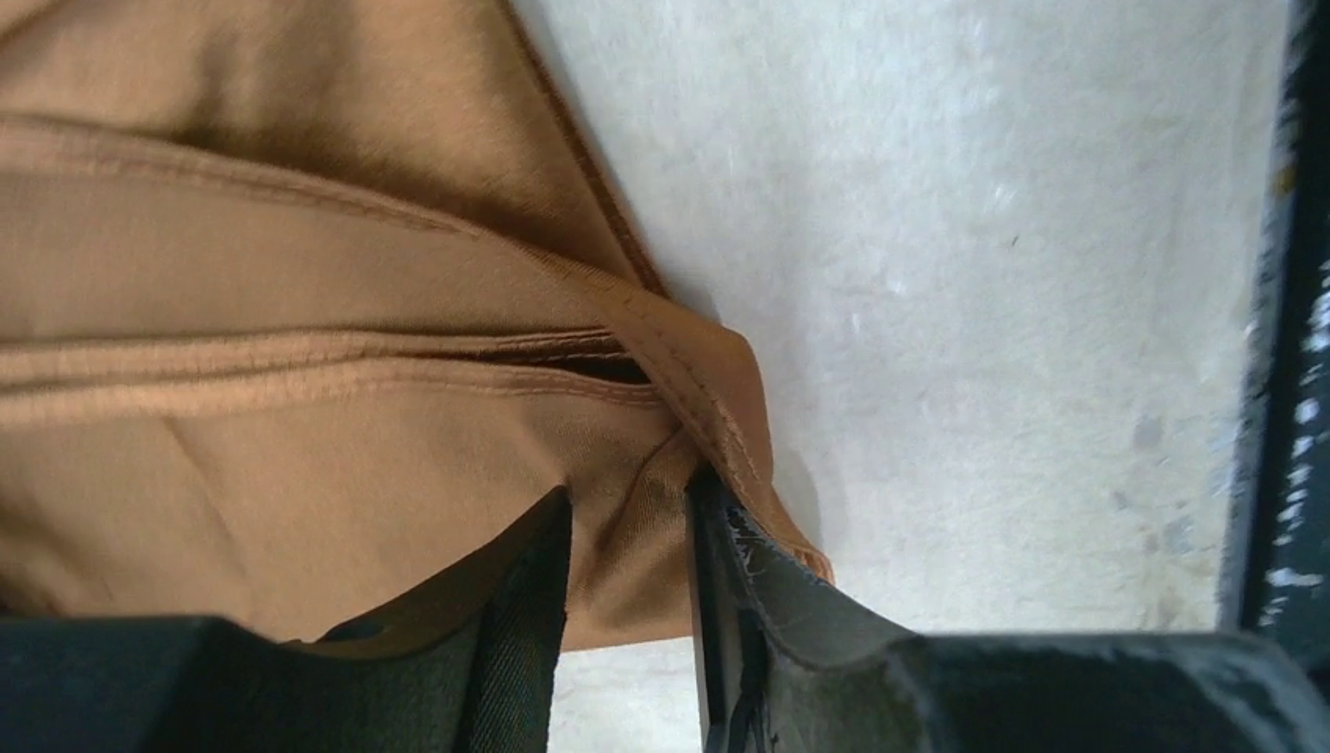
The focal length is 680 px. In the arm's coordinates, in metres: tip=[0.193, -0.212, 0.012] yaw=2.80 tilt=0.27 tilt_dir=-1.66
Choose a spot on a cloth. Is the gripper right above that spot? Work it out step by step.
Cloth: pixel (348, 338)
Spot straight below the gripper: (639, 496)
Gap right in the image ≈ -0.059 m
Gap up in the image ≈ 0.035 m
Image right, in the arm's axes = (cos(yaw), sin(yaw)) = (cos(2.80), sin(2.80)) = (-0.942, 0.335)
Image up, in the arm's axes = (-sin(yaw), cos(yaw)) = (-0.335, -0.942)
Move = gap right · image right + gap up · image up = -0.059 · (-0.942, 0.335) + 0.035 · (-0.335, -0.942) = (0.044, -0.053) m
New position = tip + move = (0.193, -0.212) + (0.044, -0.053) = (0.237, -0.265) m
Length of the move = √(0.044² + (-0.053)²) = 0.069 m
Lined up (within 0.02 m)? 0.069 ≥ 0.02, so no
